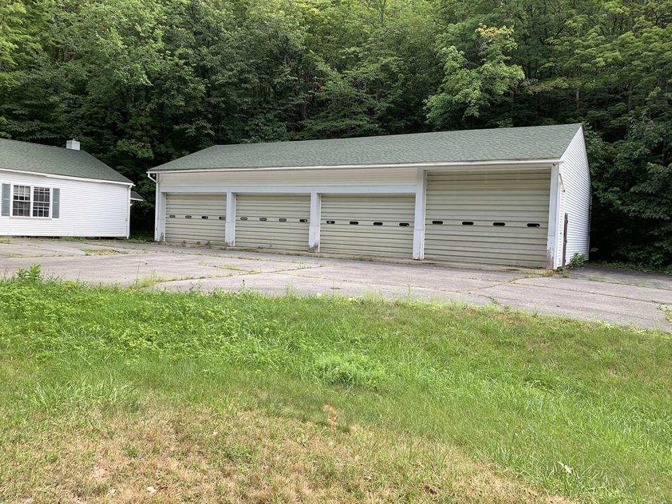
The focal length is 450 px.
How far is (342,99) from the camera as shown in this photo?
25845mm

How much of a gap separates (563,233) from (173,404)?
44.1ft

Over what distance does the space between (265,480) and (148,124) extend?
2762 cm

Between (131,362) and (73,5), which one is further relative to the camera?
(73,5)

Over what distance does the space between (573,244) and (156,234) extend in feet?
58.3

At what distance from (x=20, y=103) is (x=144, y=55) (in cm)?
938

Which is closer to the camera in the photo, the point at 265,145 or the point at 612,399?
the point at 612,399

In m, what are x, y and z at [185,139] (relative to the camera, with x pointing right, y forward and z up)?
(-9.11, 27.61, 6.84)

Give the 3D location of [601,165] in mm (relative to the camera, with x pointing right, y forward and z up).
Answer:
(10390, 17667, 3382)

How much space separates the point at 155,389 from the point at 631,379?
4.10m

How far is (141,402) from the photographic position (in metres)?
3.14

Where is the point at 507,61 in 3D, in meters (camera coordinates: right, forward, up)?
(8.50, 22.46, 9.44)

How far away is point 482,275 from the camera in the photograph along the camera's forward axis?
11787 millimetres

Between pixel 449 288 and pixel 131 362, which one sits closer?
pixel 131 362

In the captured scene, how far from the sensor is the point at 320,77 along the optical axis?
2768cm

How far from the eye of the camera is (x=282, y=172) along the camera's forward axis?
1798cm

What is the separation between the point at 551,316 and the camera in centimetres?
617

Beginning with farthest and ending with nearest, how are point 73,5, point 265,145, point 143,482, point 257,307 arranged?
point 73,5, point 265,145, point 257,307, point 143,482

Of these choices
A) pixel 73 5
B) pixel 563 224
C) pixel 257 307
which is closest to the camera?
pixel 257 307

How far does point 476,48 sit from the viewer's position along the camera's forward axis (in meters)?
22.4

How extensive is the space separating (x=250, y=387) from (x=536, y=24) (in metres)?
24.8

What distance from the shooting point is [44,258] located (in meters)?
12.0

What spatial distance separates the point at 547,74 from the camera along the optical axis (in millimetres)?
22222
